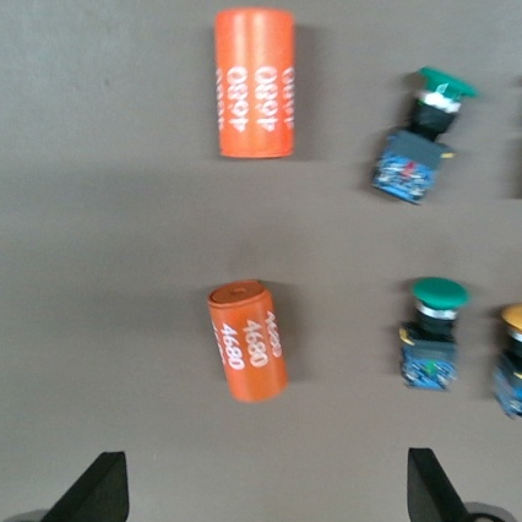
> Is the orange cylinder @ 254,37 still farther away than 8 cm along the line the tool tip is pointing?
Yes
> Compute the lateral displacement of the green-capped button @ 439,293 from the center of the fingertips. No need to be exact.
Right 11 cm
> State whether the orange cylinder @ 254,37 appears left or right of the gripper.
Left
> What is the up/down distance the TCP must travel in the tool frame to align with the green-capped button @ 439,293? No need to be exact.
Up 4 cm
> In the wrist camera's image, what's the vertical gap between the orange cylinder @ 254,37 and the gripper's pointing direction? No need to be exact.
Up 19 cm
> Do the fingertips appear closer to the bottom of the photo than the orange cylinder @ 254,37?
Yes
